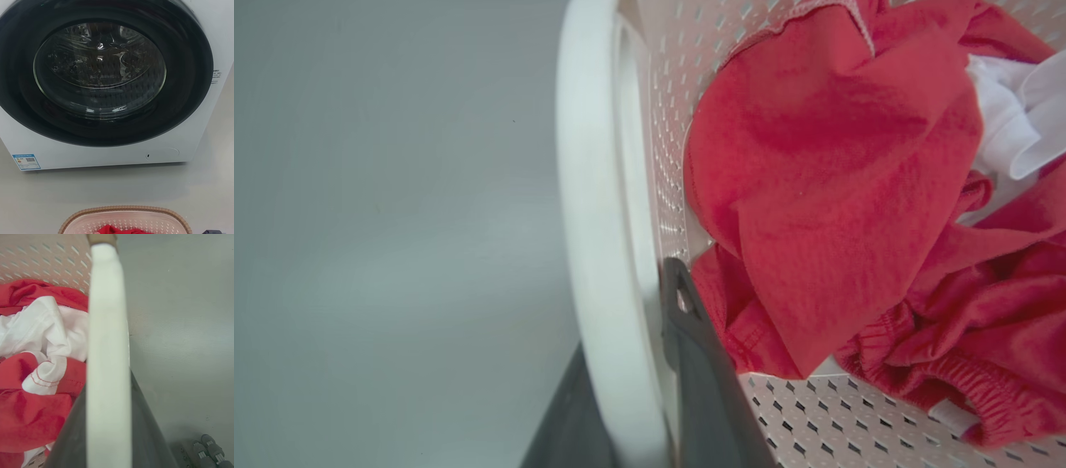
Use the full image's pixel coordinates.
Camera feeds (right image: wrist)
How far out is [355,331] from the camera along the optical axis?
182 millimetres

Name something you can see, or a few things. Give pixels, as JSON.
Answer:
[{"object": "perforated wall", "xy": [830, 440]}]

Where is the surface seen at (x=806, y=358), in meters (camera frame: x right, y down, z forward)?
(0.065, 0.052, 0.140)

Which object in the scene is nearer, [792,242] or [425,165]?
[792,242]

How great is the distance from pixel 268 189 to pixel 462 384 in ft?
0.497

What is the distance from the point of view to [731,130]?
15.2cm

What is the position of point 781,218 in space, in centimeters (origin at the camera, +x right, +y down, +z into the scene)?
(5.1, -0.6, 13.5)

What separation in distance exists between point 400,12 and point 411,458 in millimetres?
251

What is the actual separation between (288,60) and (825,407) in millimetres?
337

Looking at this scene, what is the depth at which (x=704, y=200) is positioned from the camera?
0.153 metres

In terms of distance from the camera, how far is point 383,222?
186 mm

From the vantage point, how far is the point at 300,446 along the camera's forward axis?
17.7cm

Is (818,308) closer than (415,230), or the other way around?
(818,308)

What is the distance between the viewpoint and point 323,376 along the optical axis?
0.588 feet

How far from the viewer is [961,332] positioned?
145mm

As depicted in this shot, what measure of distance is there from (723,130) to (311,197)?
0.221 metres

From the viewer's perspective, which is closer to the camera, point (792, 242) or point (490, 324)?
point (792, 242)

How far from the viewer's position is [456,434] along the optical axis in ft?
0.624
